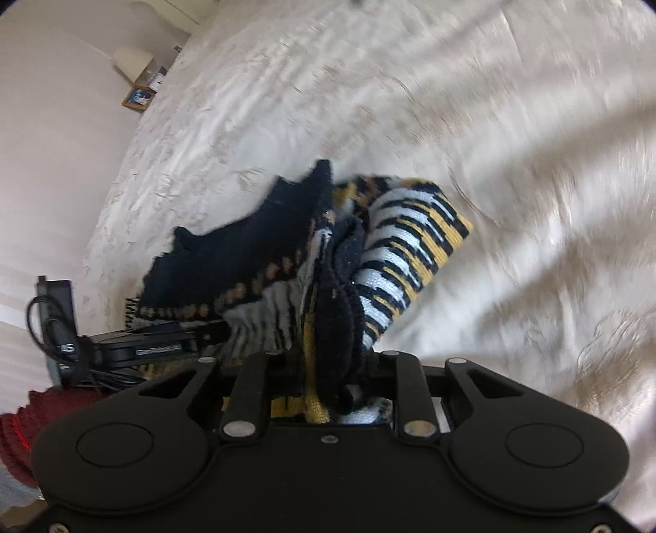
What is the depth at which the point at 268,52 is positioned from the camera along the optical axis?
0.407 meters

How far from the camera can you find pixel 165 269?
0.309 m

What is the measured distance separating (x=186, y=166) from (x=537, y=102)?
17.93 inches

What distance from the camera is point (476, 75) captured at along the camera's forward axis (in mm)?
168

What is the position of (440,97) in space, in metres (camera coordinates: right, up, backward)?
(0.078, 0.120, -0.181)

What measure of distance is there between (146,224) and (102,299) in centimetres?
21.8

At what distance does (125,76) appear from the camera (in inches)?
50.38

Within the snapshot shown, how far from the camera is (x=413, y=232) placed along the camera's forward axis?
5.41 inches

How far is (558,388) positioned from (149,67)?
6.519ft

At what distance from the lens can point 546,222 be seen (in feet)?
0.408

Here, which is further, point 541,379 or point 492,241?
point 492,241

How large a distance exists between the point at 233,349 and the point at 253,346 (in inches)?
0.96

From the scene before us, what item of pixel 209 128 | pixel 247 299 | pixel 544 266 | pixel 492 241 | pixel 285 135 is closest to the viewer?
pixel 544 266

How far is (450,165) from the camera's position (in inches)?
6.48

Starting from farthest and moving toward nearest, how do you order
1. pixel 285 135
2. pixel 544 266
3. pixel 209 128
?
pixel 209 128 > pixel 285 135 > pixel 544 266

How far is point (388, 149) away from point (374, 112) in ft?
0.143

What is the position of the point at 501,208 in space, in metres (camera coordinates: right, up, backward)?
(0.091, 0.032, -0.142)

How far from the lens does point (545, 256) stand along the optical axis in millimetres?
122

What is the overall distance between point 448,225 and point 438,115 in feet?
0.297

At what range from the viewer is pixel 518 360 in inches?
4.62

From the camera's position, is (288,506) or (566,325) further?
(566,325)

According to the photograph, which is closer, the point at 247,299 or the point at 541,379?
the point at 541,379

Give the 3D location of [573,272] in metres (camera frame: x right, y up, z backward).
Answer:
(0.115, -0.002, -0.110)
